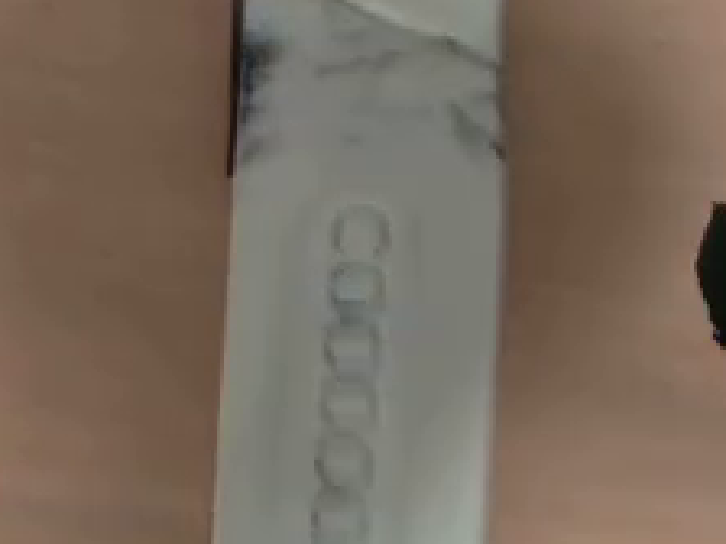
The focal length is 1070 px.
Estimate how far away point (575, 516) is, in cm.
18.8
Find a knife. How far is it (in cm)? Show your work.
Position in the image: (361, 76)
Endpoints: (231, 243), (500, 261)
Size in pixels = √((500 − 231)² + (261 − 243)²) = 270 px
Physical size ≈ 4.7 cm
Depth = focal length × physical size / size in pixels = 1070 × 4.7 / 270 = 18.6 cm
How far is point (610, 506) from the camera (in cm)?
18.8
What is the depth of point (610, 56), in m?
0.200
